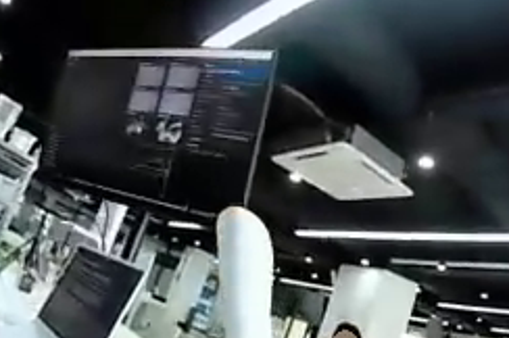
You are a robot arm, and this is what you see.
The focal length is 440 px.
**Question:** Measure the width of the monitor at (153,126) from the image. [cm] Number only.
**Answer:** 33.3

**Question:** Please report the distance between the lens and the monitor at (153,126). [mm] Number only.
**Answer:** 922

